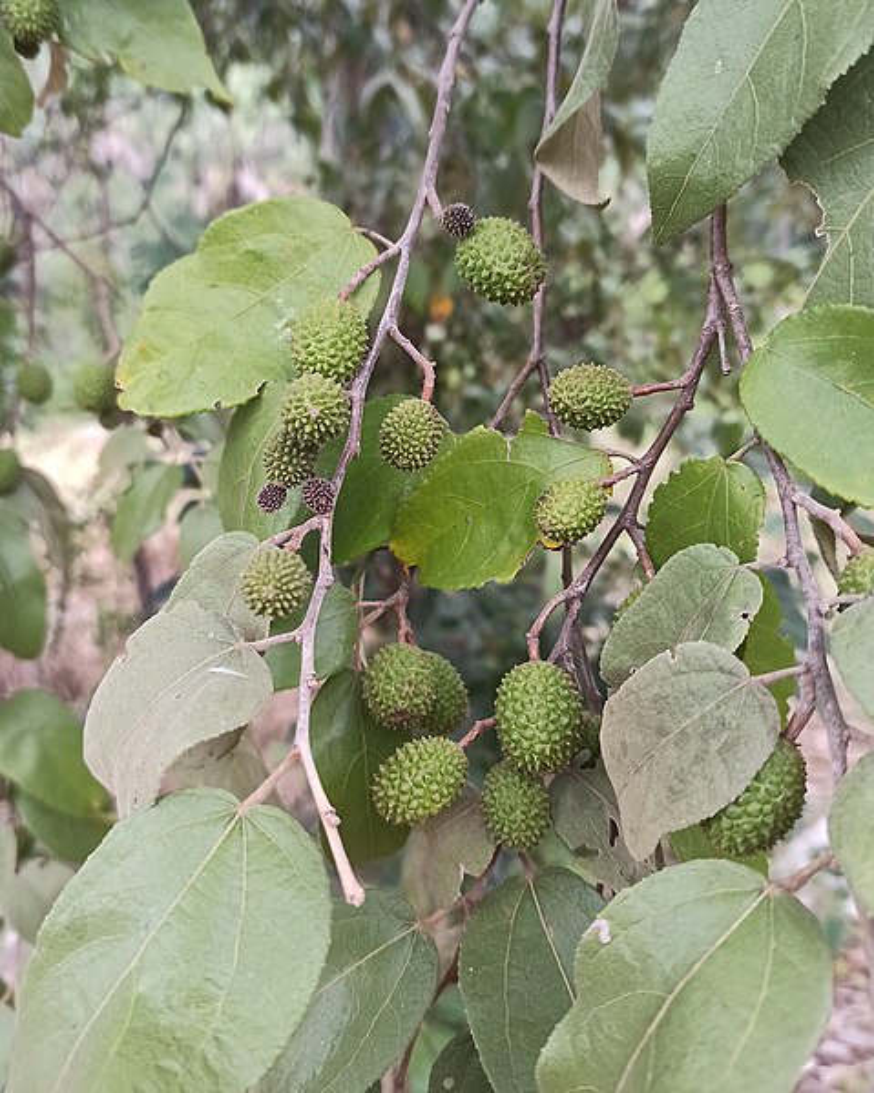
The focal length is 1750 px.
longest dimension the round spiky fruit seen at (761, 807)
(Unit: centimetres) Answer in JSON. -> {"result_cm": 2.0}
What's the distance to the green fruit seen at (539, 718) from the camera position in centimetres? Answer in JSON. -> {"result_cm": 33.4}
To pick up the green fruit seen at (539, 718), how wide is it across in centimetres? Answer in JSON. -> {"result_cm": 1.6}
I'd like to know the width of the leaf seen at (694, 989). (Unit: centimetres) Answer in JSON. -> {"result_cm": 4.8}
